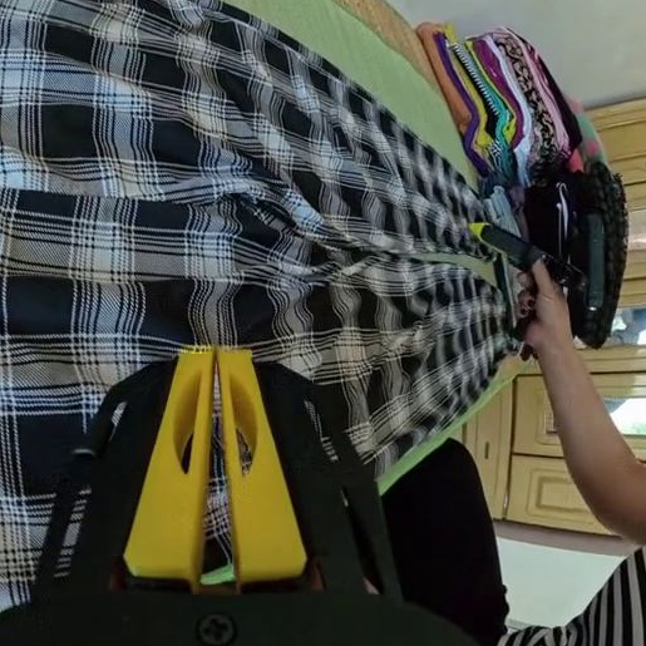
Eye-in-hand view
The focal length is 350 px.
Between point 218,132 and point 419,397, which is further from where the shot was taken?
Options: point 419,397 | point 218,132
point 419,397
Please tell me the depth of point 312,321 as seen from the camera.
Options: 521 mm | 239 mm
239 mm
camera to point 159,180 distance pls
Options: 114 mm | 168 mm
168 mm
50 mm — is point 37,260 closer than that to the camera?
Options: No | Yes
No
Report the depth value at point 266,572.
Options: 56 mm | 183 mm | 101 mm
56 mm
